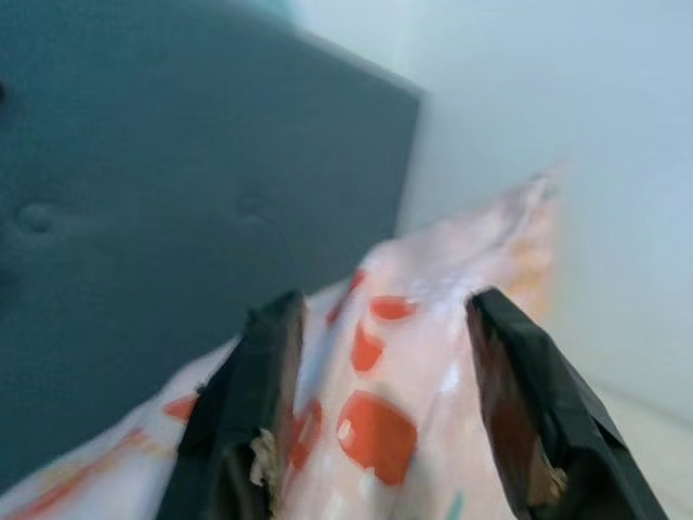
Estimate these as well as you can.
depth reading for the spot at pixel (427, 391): 14.6 cm
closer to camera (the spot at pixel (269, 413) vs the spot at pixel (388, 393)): the spot at pixel (269, 413)
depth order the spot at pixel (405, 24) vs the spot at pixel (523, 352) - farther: the spot at pixel (405, 24)
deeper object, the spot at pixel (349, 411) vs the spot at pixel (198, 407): the spot at pixel (349, 411)
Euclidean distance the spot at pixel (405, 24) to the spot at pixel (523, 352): 98.1 cm
